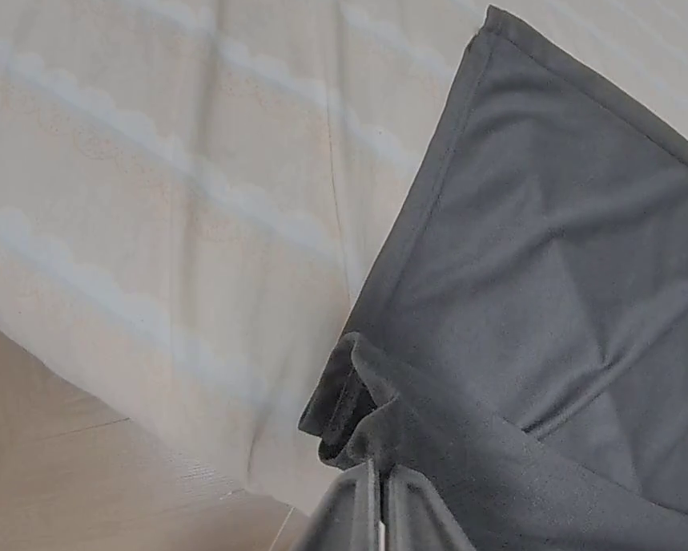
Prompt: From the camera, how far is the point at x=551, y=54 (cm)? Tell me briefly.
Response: Maybe 25.9 centimetres.

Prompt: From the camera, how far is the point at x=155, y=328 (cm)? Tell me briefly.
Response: Maybe 18.5 centimetres.

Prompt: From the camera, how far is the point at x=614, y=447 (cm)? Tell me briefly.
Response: Maybe 19.9 centimetres.

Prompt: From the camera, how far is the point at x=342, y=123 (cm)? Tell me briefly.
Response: Maybe 22.5 centimetres.

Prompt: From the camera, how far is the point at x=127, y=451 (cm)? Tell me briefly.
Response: Maybe 53.9 centimetres.

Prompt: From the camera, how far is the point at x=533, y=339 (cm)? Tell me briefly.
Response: Maybe 20.6 centimetres.

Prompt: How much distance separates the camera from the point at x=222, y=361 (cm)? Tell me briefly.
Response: About 18.7 centimetres from the camera.

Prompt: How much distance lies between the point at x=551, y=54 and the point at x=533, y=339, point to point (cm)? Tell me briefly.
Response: Roughly 21.0 centimetres.

